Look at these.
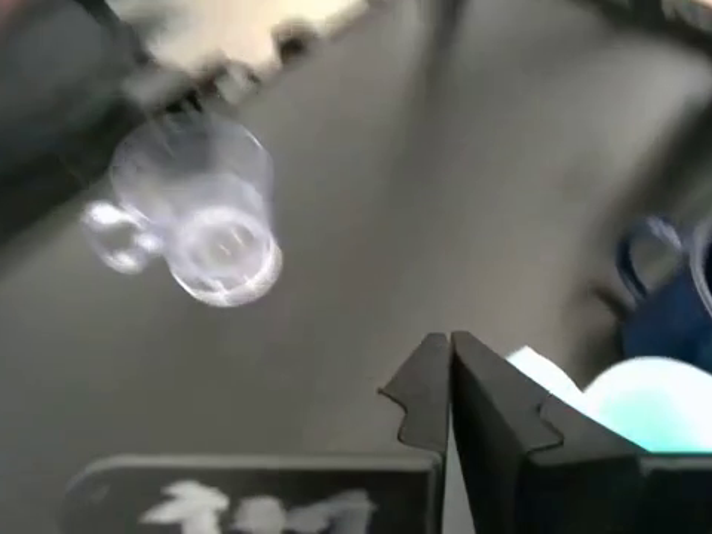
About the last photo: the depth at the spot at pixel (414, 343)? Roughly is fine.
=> Around 30 cm
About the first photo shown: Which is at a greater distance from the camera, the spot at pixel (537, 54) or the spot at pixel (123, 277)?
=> The spot at pixel (537, 54)
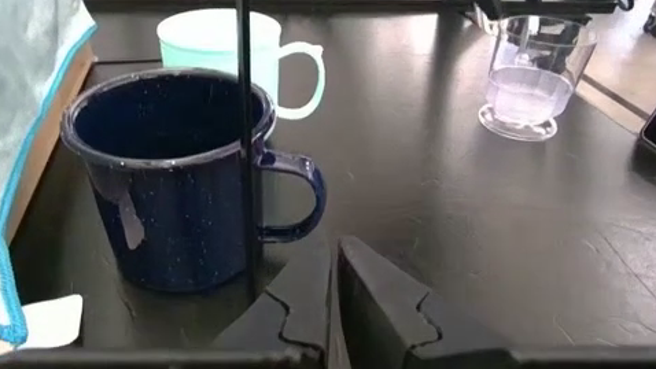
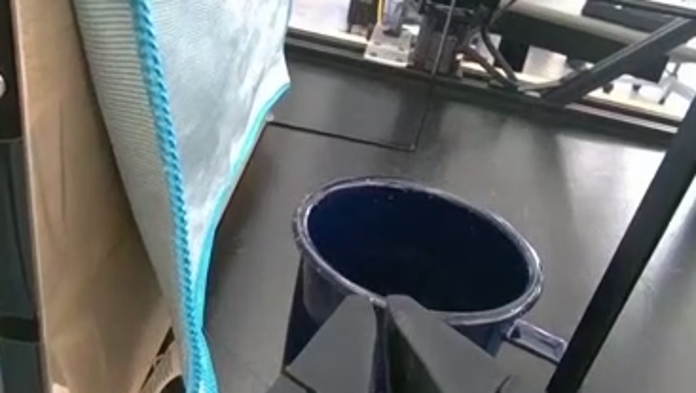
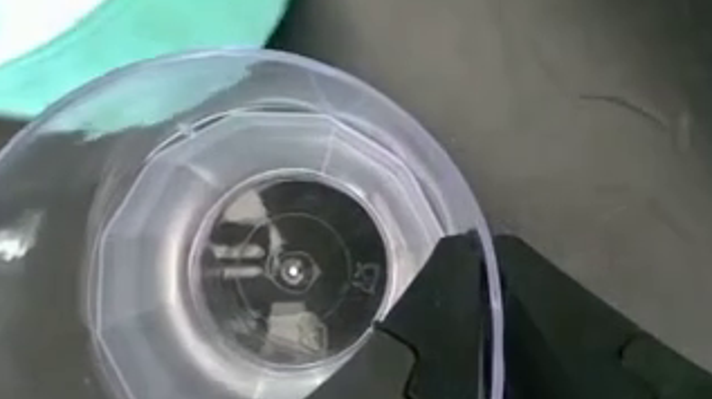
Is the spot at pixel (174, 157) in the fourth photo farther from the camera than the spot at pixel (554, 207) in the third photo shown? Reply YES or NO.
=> NO
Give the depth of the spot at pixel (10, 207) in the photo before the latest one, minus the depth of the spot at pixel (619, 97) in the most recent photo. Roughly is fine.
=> -4 cm
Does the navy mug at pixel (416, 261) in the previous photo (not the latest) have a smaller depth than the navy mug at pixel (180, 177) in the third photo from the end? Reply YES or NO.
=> NO
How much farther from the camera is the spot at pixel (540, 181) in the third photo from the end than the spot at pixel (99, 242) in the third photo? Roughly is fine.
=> 18 cm
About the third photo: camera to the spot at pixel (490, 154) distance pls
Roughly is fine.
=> Around 58 cm
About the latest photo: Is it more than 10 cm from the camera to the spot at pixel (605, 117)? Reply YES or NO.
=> YES
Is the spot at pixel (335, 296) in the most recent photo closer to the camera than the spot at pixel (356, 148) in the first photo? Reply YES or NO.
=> YES
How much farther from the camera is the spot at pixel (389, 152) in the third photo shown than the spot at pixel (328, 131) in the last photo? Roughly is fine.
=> 39 cm
